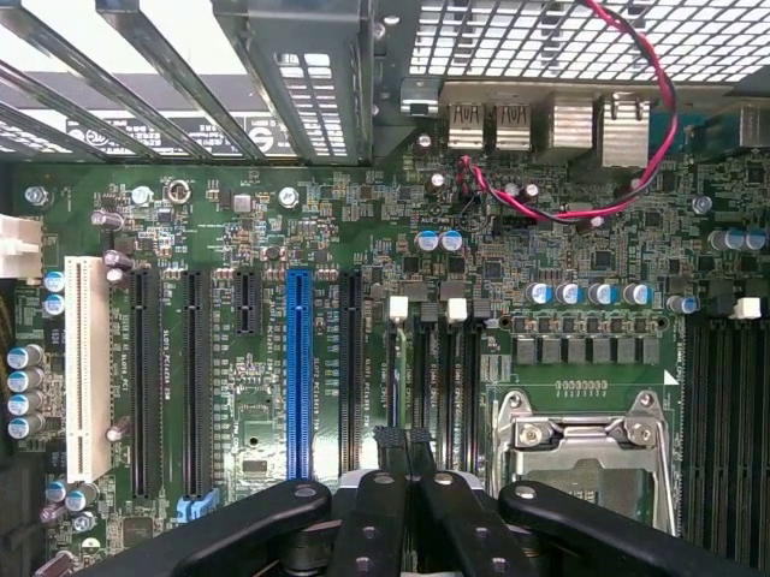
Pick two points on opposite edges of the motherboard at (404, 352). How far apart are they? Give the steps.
Actual size ≈ 26.7 cm
Edge pixels: (37, 366), (685, 342)
Size in the image = √((685 - 37)² + (366 - 342)²) = 648 px
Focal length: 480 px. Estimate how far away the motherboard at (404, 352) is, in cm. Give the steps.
Distance = focal length · actual size / size in the image = 480 · 26.7 / 648 = 19.8 cm
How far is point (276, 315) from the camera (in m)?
0.192
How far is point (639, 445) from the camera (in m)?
0.193
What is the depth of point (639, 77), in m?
0.154
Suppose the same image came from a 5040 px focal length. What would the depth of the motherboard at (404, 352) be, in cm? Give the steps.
Distance = focal length · actual size / size in the image = 5040 · 26.7 / 648 = 207.7 cm
